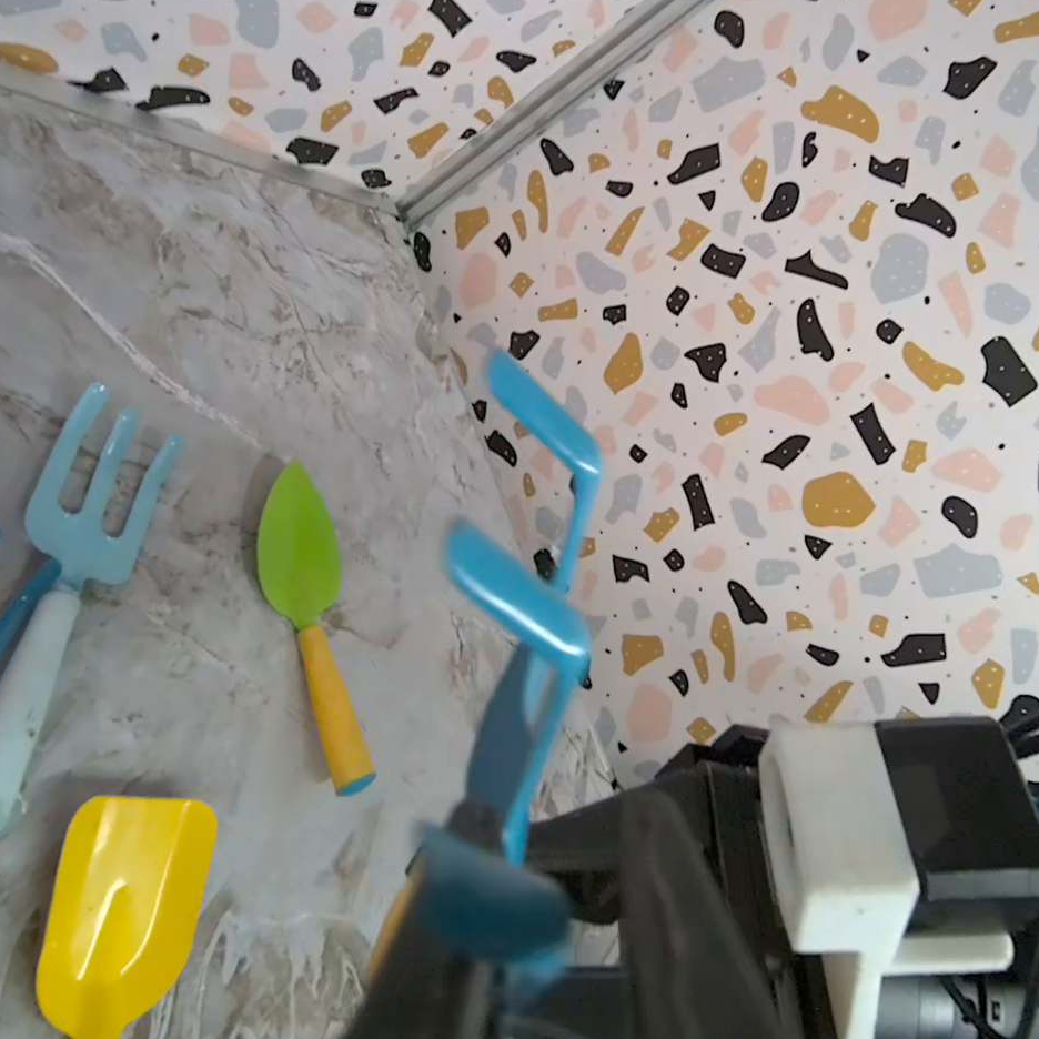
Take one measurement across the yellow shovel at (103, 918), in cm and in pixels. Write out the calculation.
Real span ≈ 6.6 cm
Edge pixels: (51, 908), (193, 937)
Span in the image = sqrt((193 - 51)^2 + (937 - 908)^2) = 145 px
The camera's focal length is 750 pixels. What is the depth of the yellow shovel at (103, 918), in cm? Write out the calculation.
Distance = focal length * real span / span in the image = 750 * 6.6 / 145 = 34.1 cm
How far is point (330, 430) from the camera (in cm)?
60.0
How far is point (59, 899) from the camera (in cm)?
32.0
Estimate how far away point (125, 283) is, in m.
0.494
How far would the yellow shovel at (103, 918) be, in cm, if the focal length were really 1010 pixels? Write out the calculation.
Distance = focal length * real span / span in the image = 1010 * 6.6 / 145 = 46.0 cm
